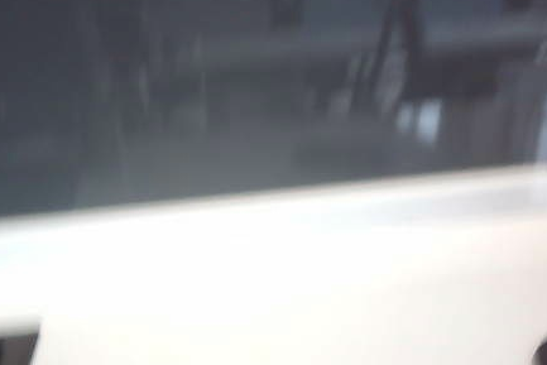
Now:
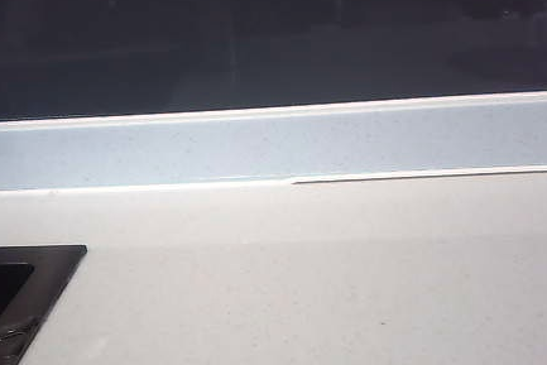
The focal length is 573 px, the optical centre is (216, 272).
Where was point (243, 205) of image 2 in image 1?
[154, 273]
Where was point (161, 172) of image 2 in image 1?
[86, 252]
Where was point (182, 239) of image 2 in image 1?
[114, 304]
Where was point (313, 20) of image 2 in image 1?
[192, 137]
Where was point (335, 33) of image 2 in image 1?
[208, 145]
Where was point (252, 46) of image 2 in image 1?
[149, 156]
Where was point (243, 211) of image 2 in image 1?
[155, 278]
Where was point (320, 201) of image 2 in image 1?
[211, 265]
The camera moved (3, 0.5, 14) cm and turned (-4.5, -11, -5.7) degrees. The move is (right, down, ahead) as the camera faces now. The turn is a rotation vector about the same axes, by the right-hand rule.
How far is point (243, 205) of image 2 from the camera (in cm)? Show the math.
In image 1: (154, 273)
Lens distortion: small
Without the rotation = (154, 273) rotated by (4.5, 11, 5.7) degrees = (267, 227)
Disparity in x = 267 - 243 = 24 px
Pixels from centre = 267 - 216 = 51 px
Depth = (focal length * move right - pixels from centre * move ahead) / disparity = (573 * 3 - 51 * 14) / 24 = (1719 - 714) / 24 = 1005 / 24 = 41.9 cm
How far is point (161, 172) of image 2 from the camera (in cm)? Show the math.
In image 1: (86, 252)
Lens distortion: small
Without the rotation = (86, 252) rotated by (4.5, 11, 5.7) degrees = (202, 200)
Disparity in x = 202 - 161 = 41 px
Pixels from centre = 202 - 216 = -14 px
Depth = (focal length * move right - pixels from centre * move ahead) / disparity = (573 * 3 - (-14) * 14) / 41 = (1719 - (-196)) / 41 = 1915 / 41 = 46.7 cm
